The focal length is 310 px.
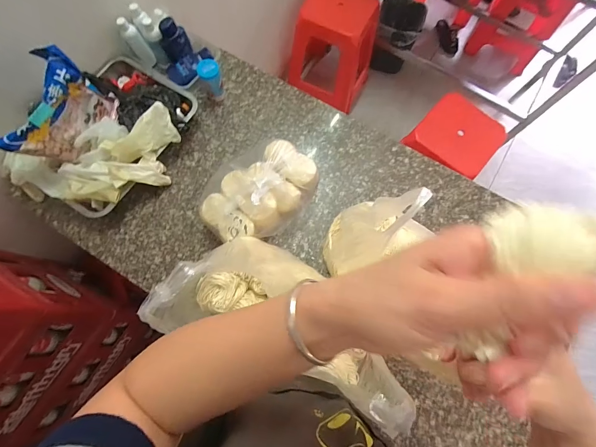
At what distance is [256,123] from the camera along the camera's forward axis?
0.753m

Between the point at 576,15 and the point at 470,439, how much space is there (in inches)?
100.04

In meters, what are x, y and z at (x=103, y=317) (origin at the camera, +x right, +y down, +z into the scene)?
(-0.550, 0.265, 0.865)

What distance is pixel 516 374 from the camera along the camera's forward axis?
129 millimetres

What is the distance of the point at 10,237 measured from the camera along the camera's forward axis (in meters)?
0.832

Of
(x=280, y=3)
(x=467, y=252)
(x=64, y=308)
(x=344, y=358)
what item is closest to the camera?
(x=467, y=252)

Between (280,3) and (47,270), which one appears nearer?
(47,270)

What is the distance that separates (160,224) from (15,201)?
0.424 m

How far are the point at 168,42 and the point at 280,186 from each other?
0.460 metres

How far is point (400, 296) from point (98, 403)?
0.230m

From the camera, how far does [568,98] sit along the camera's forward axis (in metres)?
1.901

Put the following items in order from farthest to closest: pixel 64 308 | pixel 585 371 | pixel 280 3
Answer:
pixel 585 371 → pixel 280 3 → pixel 64 308

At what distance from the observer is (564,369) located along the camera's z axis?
0.695ft

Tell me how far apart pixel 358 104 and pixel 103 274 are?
161.6cm

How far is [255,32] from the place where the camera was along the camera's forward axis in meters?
1.001

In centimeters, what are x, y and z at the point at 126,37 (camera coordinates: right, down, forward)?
(-39.2, -42.5, 69.9)

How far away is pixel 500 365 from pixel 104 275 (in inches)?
57.91

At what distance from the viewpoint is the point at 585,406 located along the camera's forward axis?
8.38 inches

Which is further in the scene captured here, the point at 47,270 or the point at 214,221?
the point at 47,270

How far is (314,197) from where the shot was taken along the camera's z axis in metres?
0.701

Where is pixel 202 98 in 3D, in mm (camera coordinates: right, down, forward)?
(-241, -315, 773)

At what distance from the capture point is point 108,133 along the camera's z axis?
656 millimetres

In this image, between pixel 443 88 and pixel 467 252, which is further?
pixel 443 88
